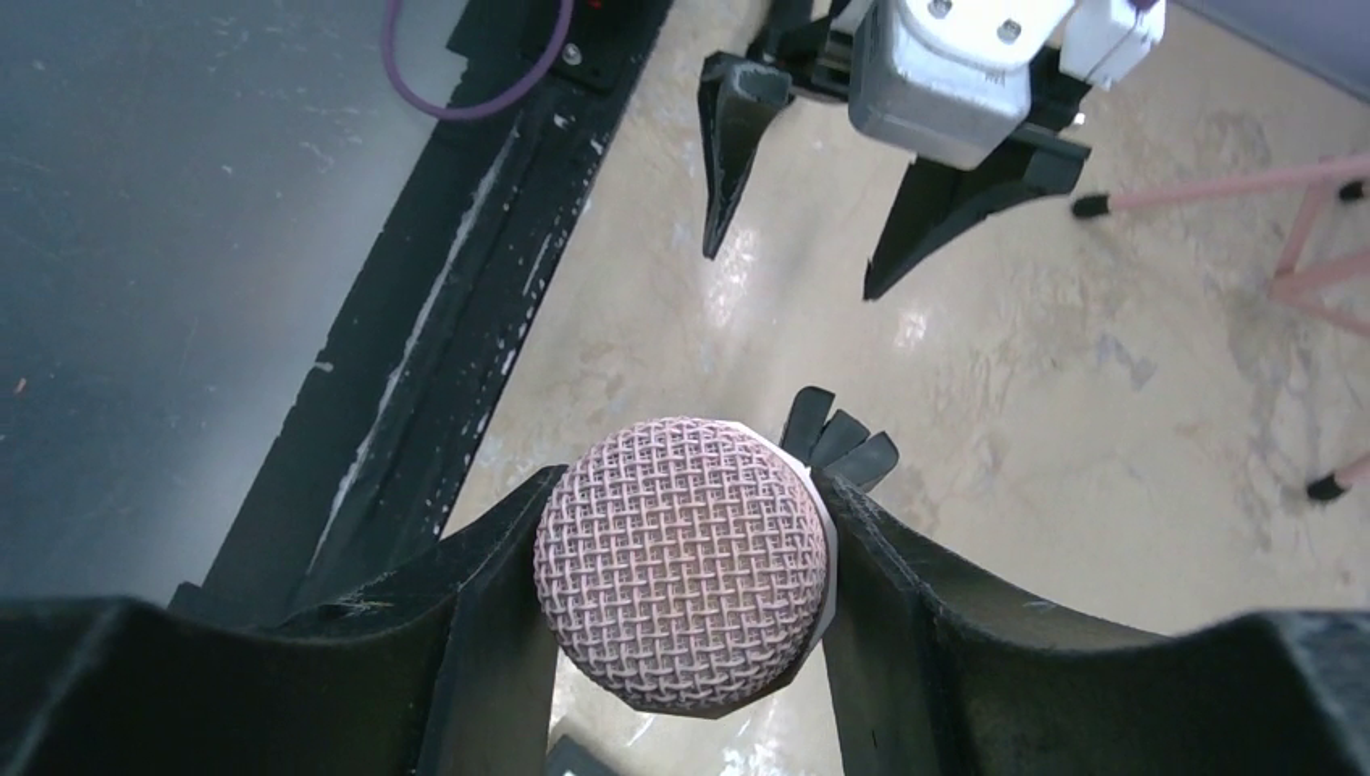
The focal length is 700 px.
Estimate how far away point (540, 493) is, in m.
0.122
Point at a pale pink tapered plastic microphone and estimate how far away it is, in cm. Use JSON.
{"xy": [687, 540], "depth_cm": 10.7}
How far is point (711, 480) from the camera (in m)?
0.112
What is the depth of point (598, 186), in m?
0.500
